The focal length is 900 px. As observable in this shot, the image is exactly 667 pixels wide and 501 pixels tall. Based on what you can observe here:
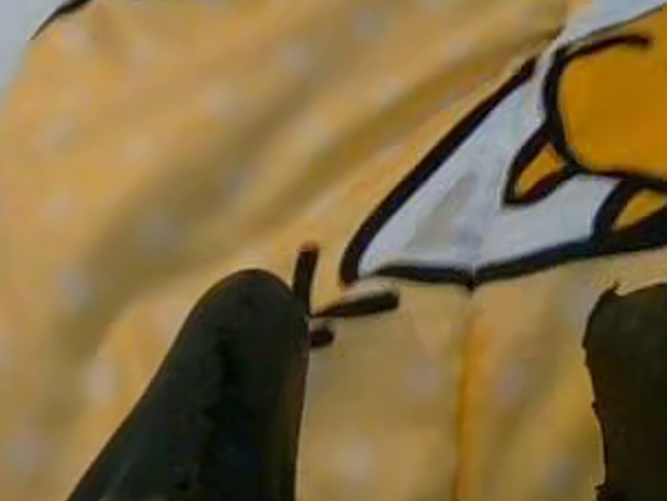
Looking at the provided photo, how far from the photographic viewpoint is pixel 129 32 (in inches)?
11.90

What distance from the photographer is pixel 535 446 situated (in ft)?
0.739

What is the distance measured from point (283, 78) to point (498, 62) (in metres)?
0.072

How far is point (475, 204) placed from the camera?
25.4 centimetres

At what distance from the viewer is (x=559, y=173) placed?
0.811 feet

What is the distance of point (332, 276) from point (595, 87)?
0.326ft

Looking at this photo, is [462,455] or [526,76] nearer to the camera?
[462,455]

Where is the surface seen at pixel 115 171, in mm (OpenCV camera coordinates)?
(-63, -23, 265)

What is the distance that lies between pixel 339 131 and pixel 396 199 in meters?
0.029

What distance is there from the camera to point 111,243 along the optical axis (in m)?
0.253

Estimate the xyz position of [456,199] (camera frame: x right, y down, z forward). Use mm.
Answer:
(36, -15, 257)

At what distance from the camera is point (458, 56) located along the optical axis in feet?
0.944

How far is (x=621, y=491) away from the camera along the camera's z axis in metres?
0.090

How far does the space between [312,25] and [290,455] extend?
0.741 ft

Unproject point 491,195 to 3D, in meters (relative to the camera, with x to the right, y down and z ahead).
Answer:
(0.045, -0.016, 0.254)

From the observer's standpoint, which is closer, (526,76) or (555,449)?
(555,449)

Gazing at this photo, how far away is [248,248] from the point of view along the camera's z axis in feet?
0.852

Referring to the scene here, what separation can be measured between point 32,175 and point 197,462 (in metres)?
0.224

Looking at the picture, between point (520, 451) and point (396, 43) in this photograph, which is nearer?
point (520, 451)

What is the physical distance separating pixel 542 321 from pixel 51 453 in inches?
5.23

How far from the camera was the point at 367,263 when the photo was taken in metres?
0.247
